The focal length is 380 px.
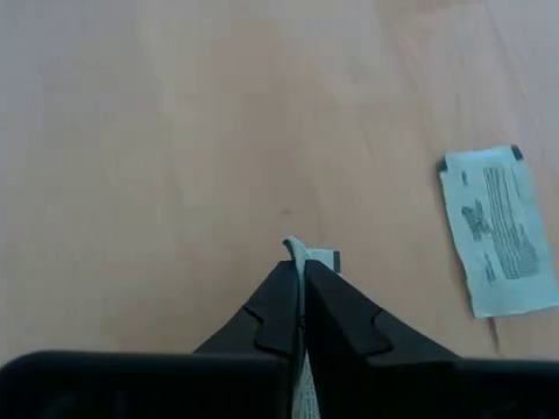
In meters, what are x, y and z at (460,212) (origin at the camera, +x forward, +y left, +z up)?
(0.149, -0.069, -0.001)

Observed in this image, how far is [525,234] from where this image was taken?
0.151 m

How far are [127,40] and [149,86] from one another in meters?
0.023

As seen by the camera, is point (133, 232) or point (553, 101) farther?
point (553, 101)

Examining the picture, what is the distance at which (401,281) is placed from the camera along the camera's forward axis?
143mm

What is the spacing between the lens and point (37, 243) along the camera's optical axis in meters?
0.131

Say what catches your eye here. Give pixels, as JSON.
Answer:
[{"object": "Stevia sachet", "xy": [310, 253]}]

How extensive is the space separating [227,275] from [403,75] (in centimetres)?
10.8

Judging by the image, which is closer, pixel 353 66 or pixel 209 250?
pixel 209 250

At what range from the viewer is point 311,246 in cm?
14.2

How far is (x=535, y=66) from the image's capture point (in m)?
0.167

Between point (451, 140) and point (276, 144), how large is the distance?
0.231ft

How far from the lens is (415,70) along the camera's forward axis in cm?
16.1

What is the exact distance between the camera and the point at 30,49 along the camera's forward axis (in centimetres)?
14.5

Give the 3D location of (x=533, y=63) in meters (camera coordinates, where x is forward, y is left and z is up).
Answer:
(0.167, -0.107, 0.062)

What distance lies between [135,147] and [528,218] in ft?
0.507

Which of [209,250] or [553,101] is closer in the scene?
[209,250]

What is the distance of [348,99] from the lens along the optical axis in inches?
6.10
